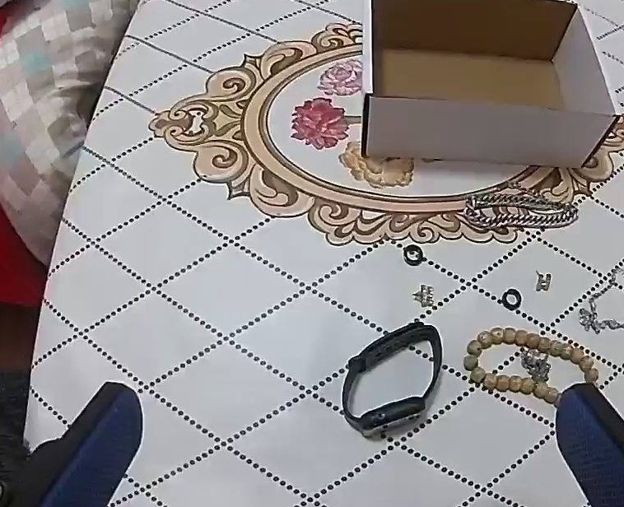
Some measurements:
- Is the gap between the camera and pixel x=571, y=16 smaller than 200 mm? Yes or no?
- No
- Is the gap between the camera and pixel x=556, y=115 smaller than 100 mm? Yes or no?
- No
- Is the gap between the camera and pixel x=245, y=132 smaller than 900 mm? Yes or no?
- Yes
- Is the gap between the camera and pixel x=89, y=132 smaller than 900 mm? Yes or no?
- Yes
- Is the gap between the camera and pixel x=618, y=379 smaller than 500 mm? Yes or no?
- Yes
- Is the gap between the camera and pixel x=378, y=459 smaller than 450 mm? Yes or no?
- Yes
